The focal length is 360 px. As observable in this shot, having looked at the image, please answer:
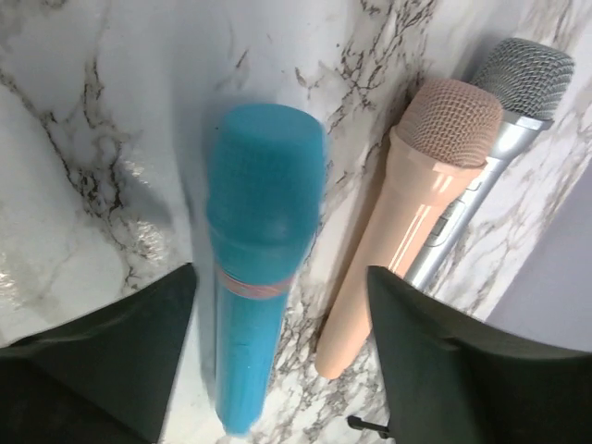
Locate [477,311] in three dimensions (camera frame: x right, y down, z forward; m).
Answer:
(0.258, 0.122, 0.517)

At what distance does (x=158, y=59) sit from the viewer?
119mm

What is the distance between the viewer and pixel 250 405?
21.4 cm

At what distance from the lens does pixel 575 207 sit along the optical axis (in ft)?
1.445

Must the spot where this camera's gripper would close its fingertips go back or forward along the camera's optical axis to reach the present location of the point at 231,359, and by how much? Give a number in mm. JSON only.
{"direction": "forward", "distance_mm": 32}

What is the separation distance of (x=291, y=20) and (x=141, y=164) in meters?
0.078

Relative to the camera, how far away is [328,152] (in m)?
0.183

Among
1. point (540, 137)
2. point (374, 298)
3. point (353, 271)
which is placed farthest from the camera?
point (540, 137)

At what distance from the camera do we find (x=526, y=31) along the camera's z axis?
0.211m

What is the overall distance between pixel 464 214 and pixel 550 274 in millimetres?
366

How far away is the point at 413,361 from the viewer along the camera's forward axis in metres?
0.093

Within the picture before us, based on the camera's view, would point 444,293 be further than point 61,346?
Yes

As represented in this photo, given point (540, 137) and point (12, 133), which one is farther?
point (540, 137)

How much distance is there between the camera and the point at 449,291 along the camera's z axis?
400mm

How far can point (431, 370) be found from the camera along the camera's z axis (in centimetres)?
8.0

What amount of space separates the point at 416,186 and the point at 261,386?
5.46 inches

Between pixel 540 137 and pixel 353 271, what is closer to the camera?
pixel 353 271

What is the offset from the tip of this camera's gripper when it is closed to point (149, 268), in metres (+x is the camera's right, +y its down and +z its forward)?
(-0.062, 0.001, 0.017)

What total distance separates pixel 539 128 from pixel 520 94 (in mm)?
21

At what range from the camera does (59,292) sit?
14.9 centimetres

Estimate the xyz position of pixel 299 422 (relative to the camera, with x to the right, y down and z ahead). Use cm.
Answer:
(0.1, 21.1, 38.8)

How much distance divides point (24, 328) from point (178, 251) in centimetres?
6.9

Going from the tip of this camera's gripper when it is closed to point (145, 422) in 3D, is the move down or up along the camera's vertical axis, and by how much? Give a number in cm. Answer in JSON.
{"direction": "down", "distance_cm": 3.5}

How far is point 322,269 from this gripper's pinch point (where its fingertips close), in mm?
95

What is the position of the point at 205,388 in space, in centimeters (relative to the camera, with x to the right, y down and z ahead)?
(-6.4, 11.2, 25.0)

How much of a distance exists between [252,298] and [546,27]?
0.780ft

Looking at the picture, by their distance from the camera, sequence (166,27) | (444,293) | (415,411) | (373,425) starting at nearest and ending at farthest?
(415,411), (166,27), (444,293), (373,425)
